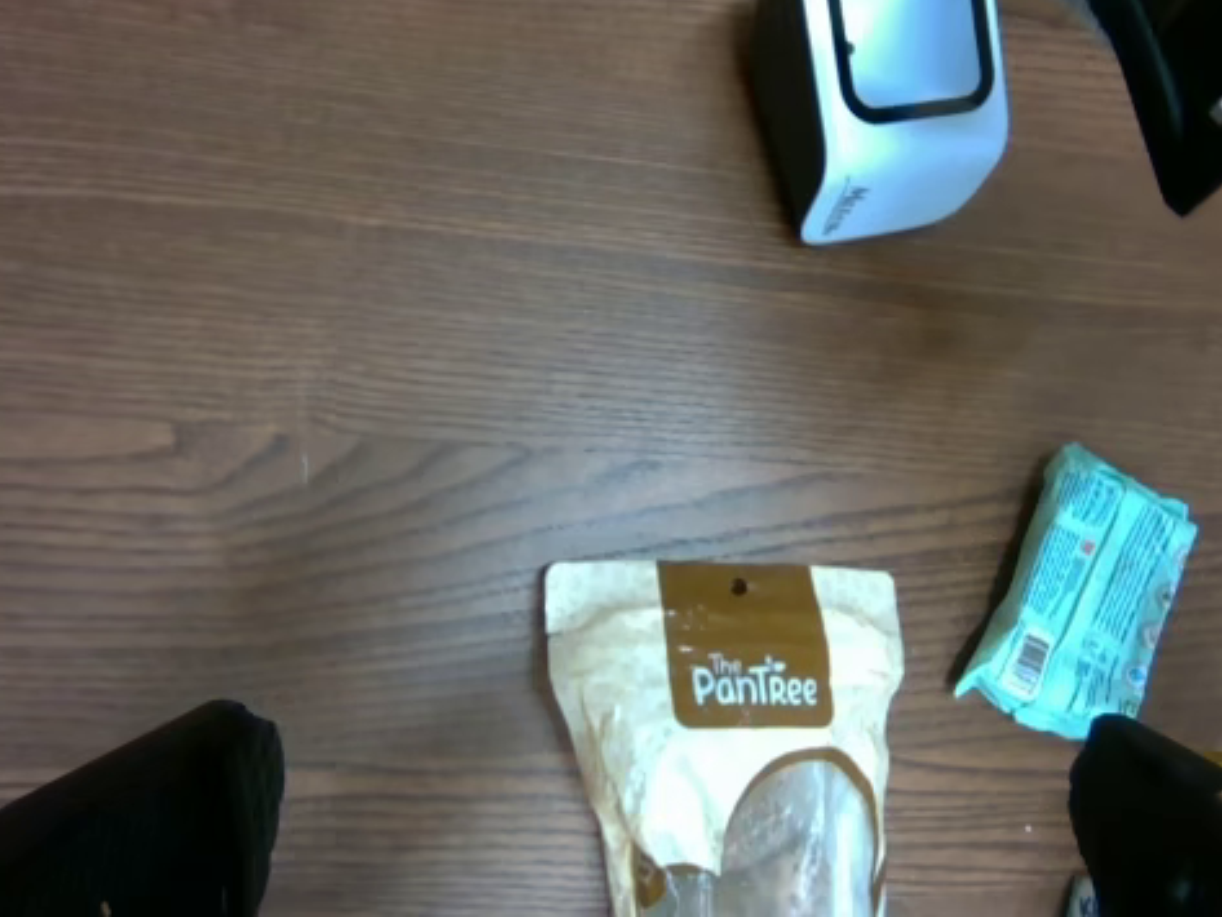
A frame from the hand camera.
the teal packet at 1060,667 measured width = 7 cm.
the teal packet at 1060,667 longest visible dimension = 12 cm.
